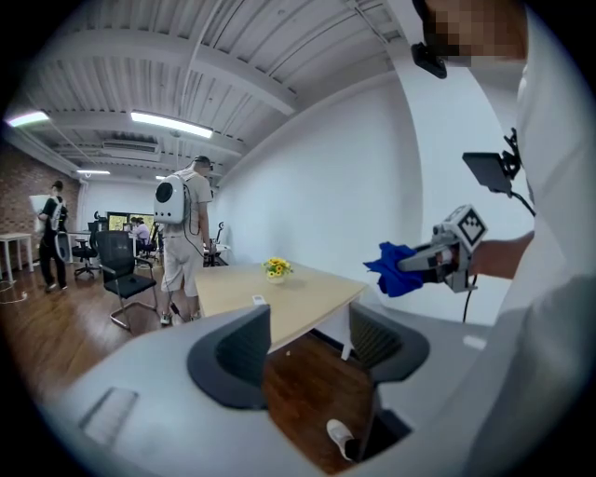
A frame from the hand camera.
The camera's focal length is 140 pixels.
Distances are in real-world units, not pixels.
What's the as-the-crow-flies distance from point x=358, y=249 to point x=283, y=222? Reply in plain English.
The distance from point x=358, y=249 to point x=283, y=222 is 956 mm.
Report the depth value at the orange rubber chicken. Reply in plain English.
I can't see the orange rubber chicken here.
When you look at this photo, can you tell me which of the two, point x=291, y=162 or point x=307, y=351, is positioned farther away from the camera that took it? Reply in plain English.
Between point x=307, y=351 and point x=291, y=162, the one that lies farther from the camera is point x=291, y=162.
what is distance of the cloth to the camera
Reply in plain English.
The cloth has a depth from the camera of 234 mm.
